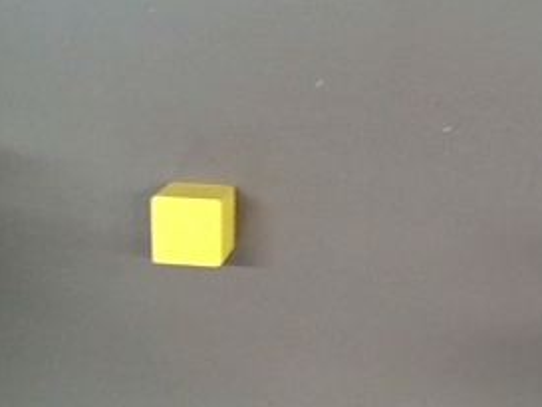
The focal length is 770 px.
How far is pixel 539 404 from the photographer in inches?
23.50

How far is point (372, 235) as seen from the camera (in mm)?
586

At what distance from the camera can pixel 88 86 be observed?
59.6 centimetres

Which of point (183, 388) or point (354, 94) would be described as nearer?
point (354, 94)

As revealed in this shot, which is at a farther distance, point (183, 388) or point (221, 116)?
point (183, 388)

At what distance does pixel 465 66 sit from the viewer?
1.787 feet

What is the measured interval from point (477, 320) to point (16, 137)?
1.247 feet

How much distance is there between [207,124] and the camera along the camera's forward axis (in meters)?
0.587

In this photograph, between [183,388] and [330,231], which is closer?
[330,231]

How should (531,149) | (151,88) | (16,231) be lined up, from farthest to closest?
1. (16,231)
2. (151,88)
3. (531,149)

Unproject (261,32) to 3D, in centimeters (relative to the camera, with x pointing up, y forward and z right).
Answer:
(12.3, 56.5, -0.5)

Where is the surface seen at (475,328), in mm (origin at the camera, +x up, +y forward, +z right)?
(-99, 591, 162)

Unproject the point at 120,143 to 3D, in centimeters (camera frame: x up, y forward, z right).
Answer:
(4.4, 60.2, -11.1)

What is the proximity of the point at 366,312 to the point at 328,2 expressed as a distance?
0.779 feet

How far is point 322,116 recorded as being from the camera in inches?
22.50

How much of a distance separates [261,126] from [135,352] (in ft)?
0.703

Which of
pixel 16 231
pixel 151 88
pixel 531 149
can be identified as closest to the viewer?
pixel 531 149

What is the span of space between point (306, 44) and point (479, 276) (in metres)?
0.219

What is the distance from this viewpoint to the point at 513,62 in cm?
53.9

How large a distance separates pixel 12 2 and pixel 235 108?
17.6 centimetres

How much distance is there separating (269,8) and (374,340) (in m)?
0.266

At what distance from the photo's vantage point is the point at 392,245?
58.6 cm

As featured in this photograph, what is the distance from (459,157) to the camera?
561mm
